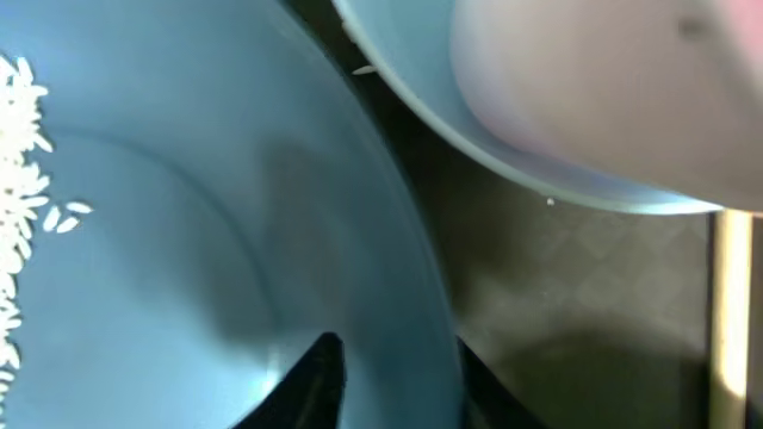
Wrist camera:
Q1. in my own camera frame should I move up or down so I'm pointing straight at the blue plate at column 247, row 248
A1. up

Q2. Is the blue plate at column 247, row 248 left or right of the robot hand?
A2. left

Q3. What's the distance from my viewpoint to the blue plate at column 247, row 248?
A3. 0.118 m

